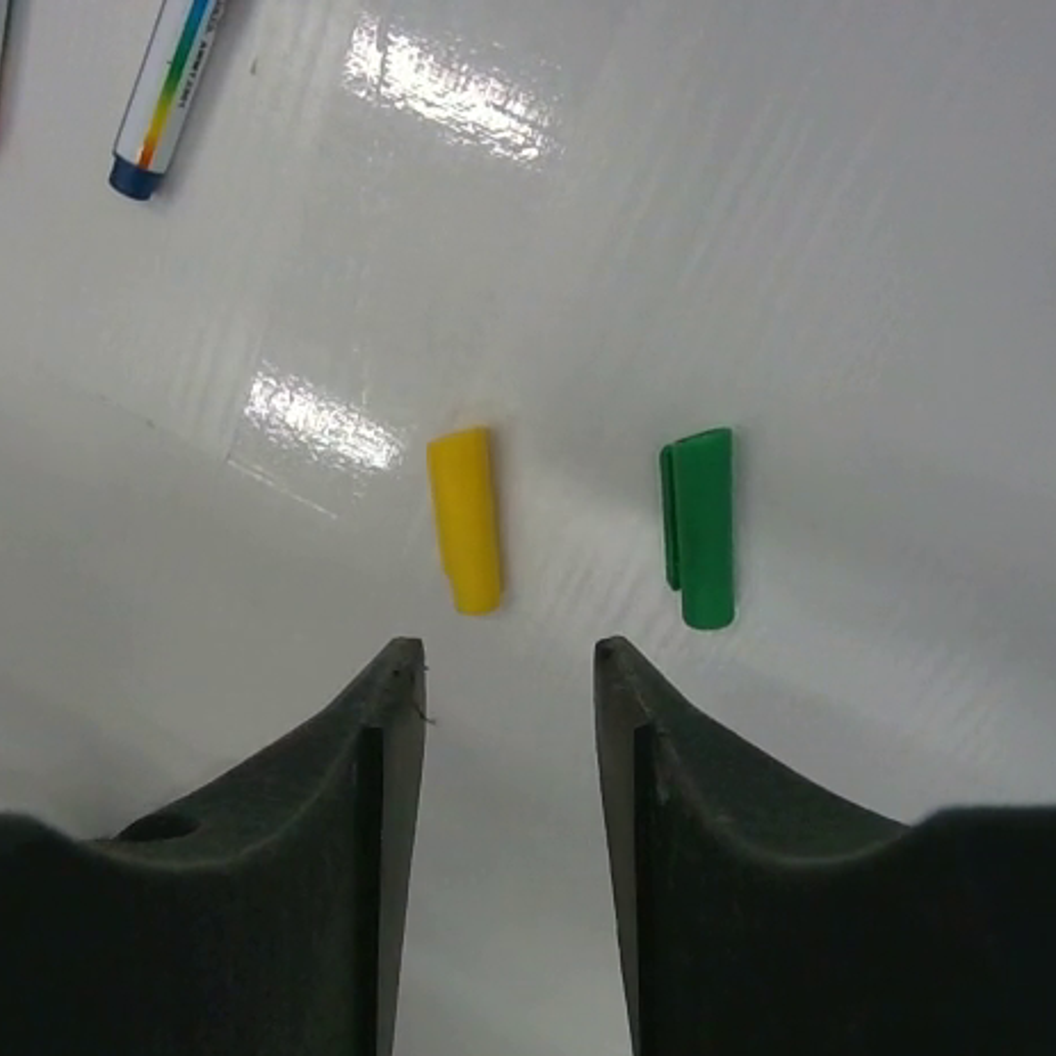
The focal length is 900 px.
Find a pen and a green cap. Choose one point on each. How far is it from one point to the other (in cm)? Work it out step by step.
Pen: pixel (176, 55), depth ~ 17.3 cm
Green cap: pixel (694, 461), depth ~ 17.5 cm
Difference in the image plane ~ 12.8 cm
Depth difference = 17.5 - 17.3 = 0.2 cm
Straight-line distance = sqrt(difference in the image plane**2 + depth difference**2) = sqrt(12.8**2 + 0.2**2) = 12.8 cm
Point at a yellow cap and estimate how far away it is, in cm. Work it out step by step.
Location: (461, 484)
Opposite edges: (457, 434), (474, 611)
Apparent size = sqrt((474 - 457)**2 + (611 - 434)**2) = 178 px
Physical size ~ 4.0 cm
Distance from the camera = focal length * physical size / apparent size = 900 * 4.0 / 178 = 20.2 cm
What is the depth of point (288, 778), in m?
0.087
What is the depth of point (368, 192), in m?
0.181
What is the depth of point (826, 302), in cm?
16.6
